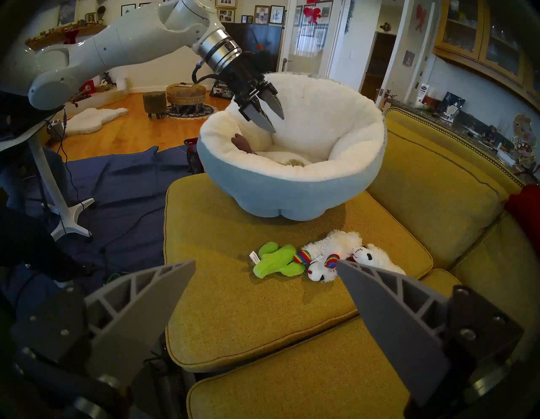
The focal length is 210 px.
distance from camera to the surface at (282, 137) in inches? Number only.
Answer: 25
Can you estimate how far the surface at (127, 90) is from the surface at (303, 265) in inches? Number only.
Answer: 196
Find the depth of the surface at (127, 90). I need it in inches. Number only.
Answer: 143
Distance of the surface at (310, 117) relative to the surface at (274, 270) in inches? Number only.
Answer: 16
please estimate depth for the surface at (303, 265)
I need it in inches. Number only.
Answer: 17
